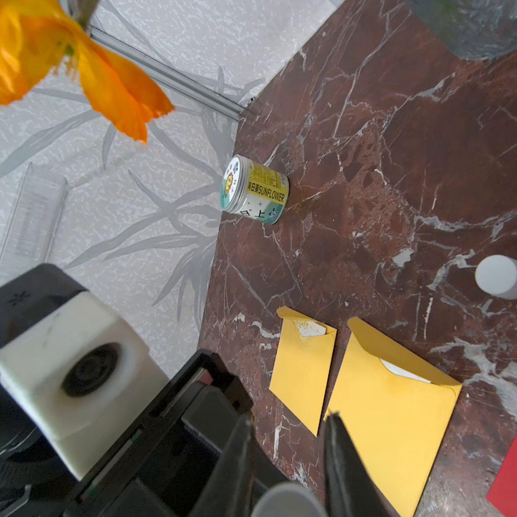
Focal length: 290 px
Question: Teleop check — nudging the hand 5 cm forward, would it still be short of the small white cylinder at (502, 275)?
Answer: yes

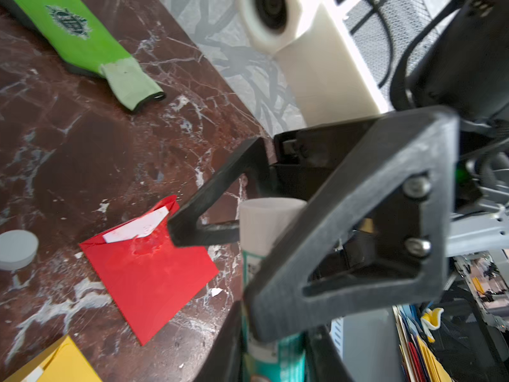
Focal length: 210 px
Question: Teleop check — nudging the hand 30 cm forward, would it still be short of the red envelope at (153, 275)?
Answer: no

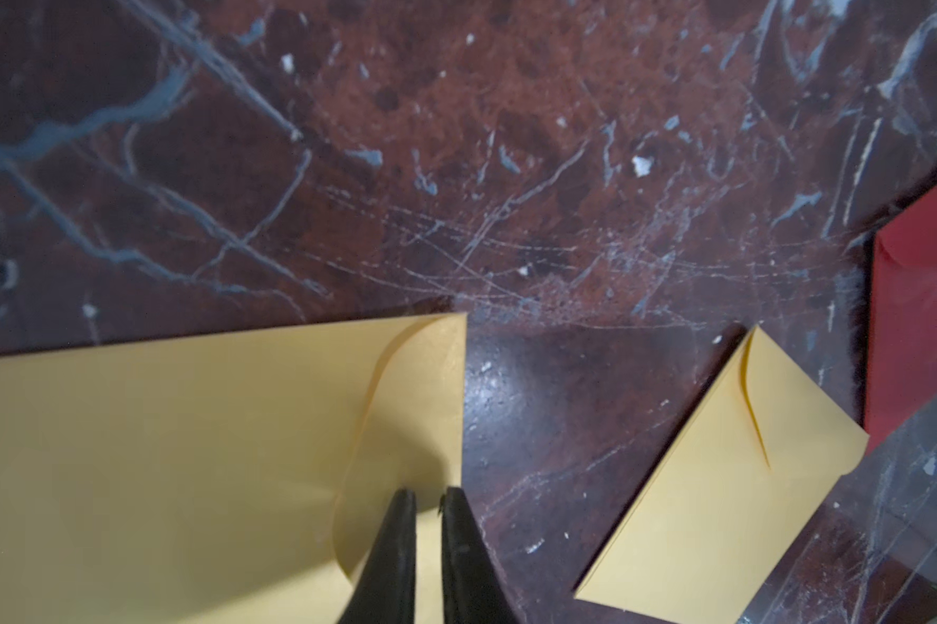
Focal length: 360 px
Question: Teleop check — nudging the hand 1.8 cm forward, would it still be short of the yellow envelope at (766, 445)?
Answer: yes

